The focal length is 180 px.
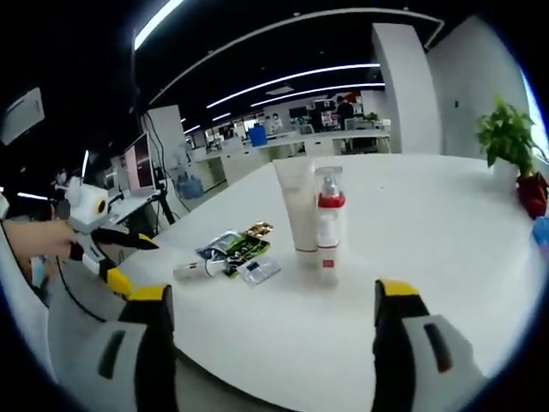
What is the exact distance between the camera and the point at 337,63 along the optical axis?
3.23 metres

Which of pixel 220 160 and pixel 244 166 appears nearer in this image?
pixel 244 166

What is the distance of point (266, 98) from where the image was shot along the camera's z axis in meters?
4.94

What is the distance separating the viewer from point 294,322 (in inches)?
8.10

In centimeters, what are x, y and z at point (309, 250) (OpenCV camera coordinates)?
(6.1, 7.5, 28.9)

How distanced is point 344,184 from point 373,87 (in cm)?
582.1

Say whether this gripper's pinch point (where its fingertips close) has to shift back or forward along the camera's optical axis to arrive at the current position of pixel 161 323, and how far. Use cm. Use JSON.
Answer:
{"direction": "back", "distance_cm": 7.0}

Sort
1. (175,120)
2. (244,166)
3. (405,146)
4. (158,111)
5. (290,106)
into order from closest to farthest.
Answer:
1. (405,146)
2. (244,166)
3. (158,111)
4. (175,120)
5. (290,106)

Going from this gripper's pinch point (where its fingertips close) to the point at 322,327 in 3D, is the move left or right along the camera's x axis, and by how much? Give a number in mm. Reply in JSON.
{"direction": "right", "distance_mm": 53}

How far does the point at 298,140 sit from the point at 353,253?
8.132 feet

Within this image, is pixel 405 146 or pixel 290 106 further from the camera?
pixel 290 106

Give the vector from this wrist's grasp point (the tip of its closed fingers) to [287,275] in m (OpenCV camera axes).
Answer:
(0.015, 0.066, 0.167)

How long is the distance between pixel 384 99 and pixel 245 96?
4455 mm

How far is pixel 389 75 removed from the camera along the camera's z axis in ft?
5.21

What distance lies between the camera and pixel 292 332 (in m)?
0.19

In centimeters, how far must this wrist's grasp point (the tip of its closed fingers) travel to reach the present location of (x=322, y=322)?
13.2

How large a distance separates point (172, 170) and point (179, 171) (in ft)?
0.73

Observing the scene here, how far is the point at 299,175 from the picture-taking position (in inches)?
9.66

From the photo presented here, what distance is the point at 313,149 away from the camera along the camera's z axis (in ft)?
7.55

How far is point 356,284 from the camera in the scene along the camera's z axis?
9.30 inches

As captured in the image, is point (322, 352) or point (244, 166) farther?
point (244, 166)

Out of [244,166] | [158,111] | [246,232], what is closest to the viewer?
[246,232]

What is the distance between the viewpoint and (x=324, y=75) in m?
4.23

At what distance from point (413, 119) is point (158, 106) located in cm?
561.0

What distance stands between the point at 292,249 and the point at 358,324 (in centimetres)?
20.5

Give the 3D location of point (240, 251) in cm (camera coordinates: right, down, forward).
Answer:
(-7.0, 10.3, 38.0)

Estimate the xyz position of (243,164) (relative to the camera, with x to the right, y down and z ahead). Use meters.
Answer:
(-0.491, -0.672, 2.913)
